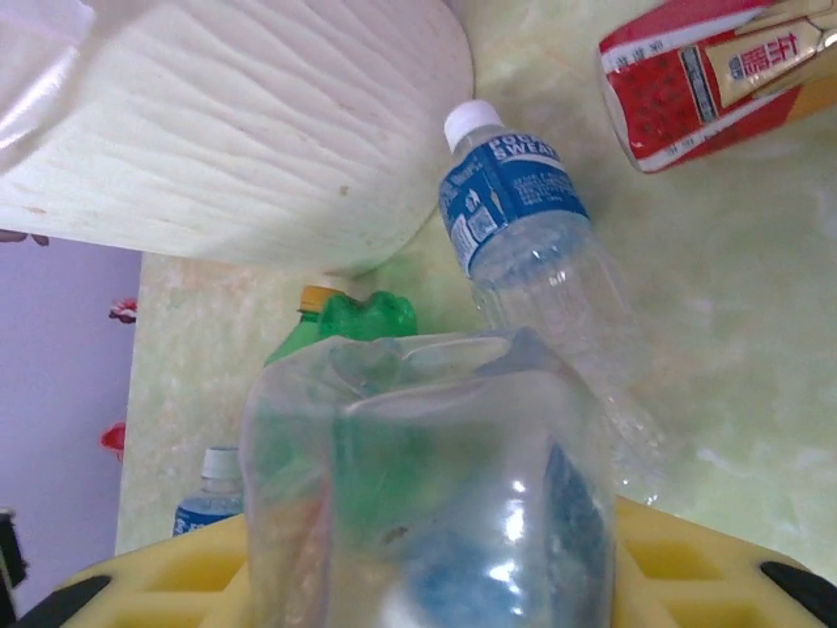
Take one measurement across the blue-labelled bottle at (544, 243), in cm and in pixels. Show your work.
Real size ≈ 5.8 cm
Edge pixels: (472, 280), (589, 221)
Size in pixels = √((589 - 472)² + (280 - 221)²) = 131 px
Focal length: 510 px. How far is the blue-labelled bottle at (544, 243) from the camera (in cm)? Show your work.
Depth = focal length · real size / size in pixels = 510 · 5.8 / 131 = 22.6 cm
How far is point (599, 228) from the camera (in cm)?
25.5
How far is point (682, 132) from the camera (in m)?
0.188
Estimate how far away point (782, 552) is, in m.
0.189
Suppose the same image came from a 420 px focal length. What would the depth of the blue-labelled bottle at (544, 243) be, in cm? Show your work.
Depth = focal length · real size / size in pixels = 420 · 5.8 / 131 = 18.6 cm
